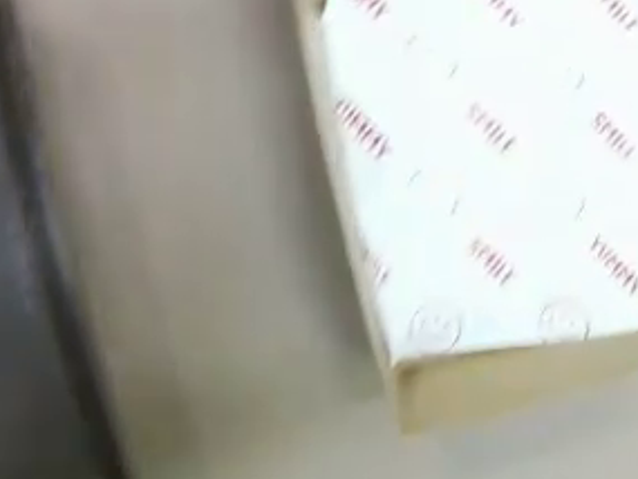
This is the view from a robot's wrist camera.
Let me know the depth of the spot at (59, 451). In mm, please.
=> 258 mm.
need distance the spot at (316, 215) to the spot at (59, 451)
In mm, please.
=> Roughly 117 mm.
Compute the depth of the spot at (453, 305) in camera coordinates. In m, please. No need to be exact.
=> Close to 0.27 m.
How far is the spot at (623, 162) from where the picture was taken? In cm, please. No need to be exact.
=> It's about 27 cm away.
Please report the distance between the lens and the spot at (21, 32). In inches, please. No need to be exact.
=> The spot at (21, 32) sits about 10 in away.
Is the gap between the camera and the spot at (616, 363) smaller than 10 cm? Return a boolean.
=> false
